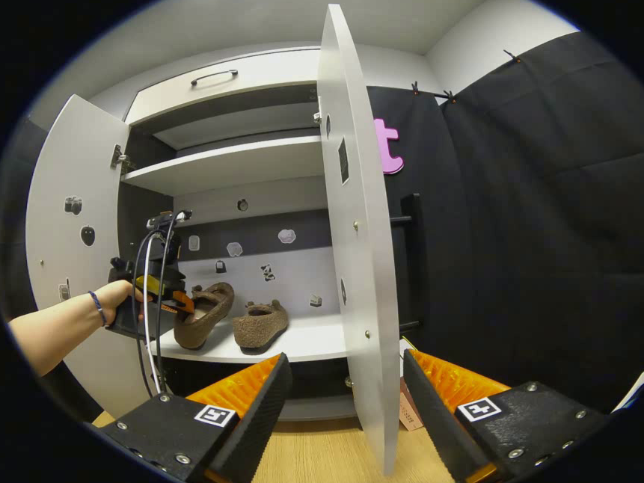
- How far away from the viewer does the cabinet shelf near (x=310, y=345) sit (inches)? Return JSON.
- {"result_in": 19.1}
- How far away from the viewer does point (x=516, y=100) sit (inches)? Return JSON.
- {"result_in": 22.6}
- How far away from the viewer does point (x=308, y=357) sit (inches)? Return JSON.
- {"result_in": 17.2}
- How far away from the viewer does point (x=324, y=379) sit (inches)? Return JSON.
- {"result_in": 22.8}
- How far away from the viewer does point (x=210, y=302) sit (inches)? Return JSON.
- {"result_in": 21.4}
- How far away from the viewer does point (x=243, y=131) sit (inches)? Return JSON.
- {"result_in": 27.2}
